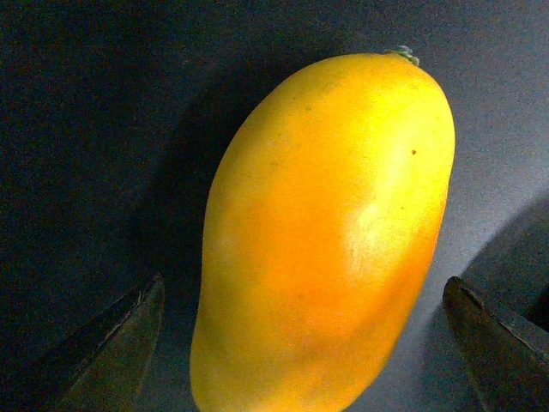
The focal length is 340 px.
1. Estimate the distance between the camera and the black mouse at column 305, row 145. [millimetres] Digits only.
Not in view.
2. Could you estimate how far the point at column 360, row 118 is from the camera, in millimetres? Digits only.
71
